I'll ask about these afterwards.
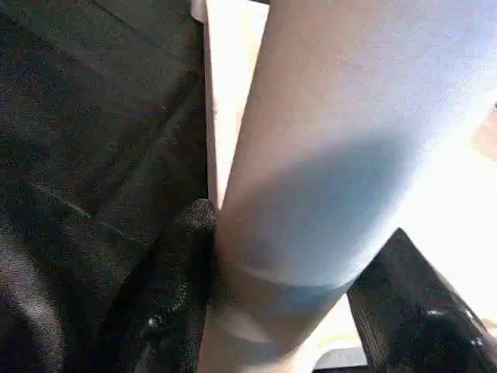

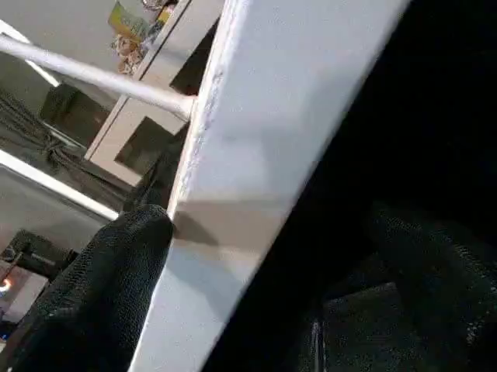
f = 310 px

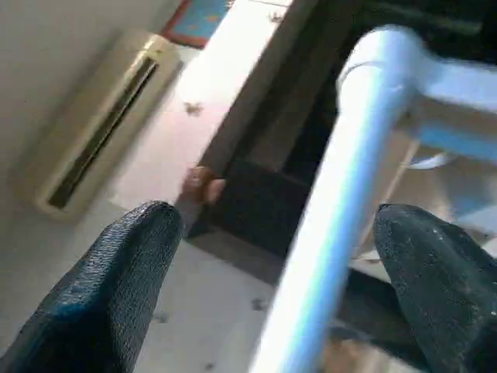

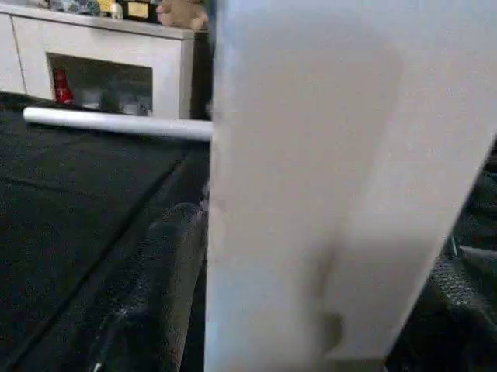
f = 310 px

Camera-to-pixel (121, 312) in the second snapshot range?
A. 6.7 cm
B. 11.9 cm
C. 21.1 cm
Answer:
A. 6.7 cm
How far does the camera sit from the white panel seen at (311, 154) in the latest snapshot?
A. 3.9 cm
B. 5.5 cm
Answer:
B. 5.5 cm
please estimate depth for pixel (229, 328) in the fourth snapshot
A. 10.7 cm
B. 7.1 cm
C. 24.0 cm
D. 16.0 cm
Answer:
B. 7.1 cm
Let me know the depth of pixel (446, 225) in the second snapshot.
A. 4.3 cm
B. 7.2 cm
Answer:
B. 7.2 cm
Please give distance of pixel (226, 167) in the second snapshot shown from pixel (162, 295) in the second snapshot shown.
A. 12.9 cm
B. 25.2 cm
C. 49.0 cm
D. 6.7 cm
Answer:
D. 6.7 cm
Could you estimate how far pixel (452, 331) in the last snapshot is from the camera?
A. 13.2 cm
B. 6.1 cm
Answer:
B. 6.1 cm
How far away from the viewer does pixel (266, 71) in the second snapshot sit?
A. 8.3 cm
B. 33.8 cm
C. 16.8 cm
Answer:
A. 8.3 cm
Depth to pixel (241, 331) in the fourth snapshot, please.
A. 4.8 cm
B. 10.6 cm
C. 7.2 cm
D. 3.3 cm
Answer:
C. 7.2 cm
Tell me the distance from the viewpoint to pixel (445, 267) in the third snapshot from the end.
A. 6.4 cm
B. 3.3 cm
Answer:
A. 6.4 cm
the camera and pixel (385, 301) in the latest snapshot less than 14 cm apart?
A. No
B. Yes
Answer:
B. Yes
